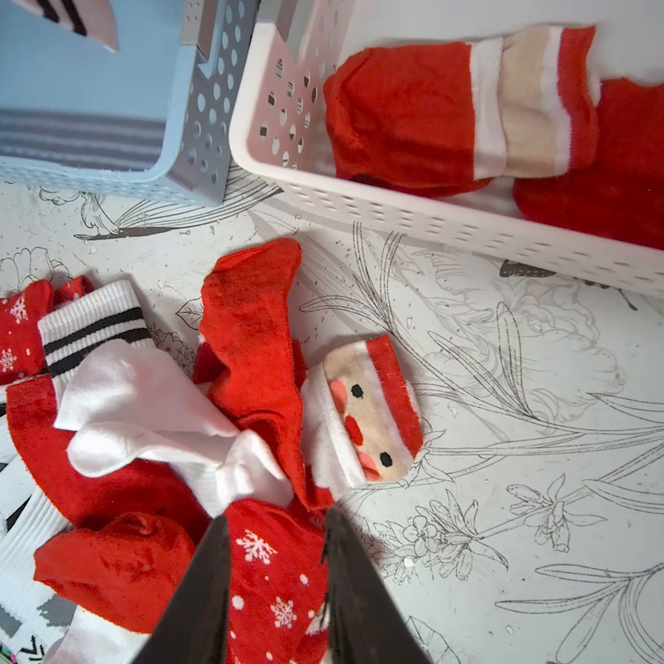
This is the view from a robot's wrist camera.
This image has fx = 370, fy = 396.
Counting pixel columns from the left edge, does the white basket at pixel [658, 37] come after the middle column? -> yes
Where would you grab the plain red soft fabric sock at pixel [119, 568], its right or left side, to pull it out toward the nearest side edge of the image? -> left
